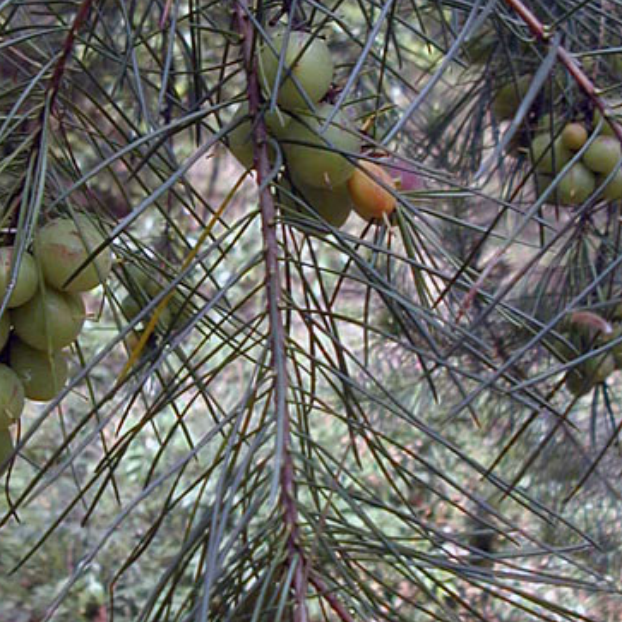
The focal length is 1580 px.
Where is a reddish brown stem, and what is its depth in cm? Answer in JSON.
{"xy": [538, 38], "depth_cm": 24.2}
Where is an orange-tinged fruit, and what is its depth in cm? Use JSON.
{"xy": [72, 254], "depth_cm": 23.6}
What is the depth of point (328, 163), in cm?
23.3
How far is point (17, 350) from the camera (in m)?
0.247
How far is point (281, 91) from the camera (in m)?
0.234
